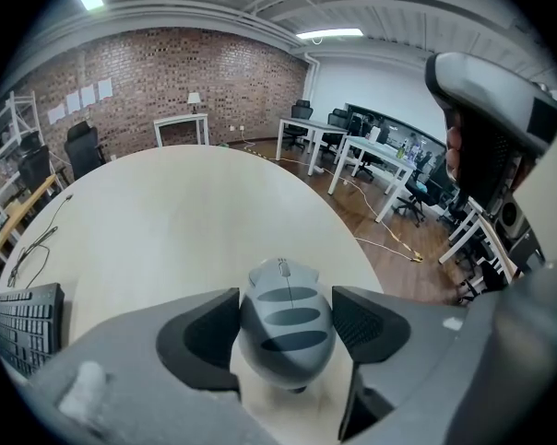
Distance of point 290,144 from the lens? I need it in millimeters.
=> 3083 millimetres
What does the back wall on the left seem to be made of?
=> It seems to be made of brick.
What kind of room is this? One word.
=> Office
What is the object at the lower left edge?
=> It is a black keyboard.
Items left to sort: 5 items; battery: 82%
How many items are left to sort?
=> There are 5 items left to sort.
